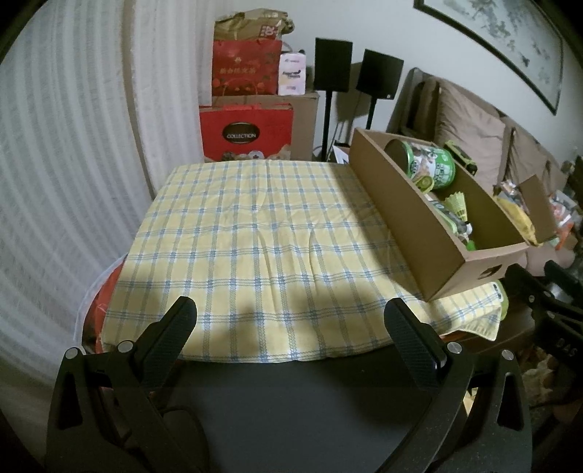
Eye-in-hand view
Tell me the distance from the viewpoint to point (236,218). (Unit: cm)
33.4 centimetres
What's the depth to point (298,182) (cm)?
42.0 centimetres
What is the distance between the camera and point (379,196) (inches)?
14.5 inches
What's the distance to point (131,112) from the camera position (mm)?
293 millimetres
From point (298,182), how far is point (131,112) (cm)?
35.7 centimetres
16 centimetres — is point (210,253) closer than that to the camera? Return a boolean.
false
